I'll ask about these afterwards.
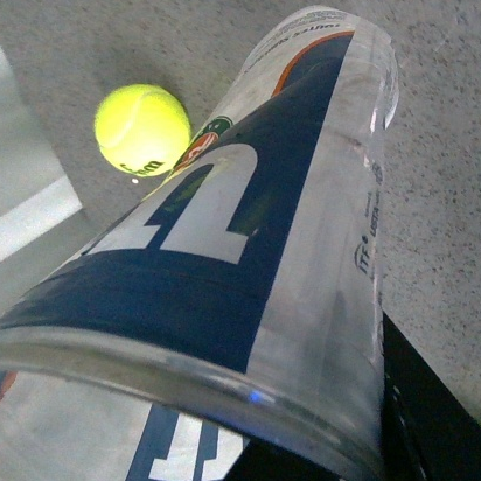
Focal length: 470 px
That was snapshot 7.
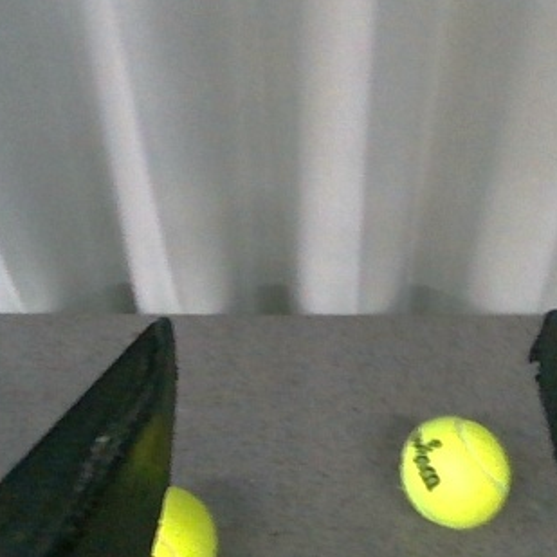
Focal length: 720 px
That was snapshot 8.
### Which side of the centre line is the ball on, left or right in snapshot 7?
Left.

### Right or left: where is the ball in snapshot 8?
Right.

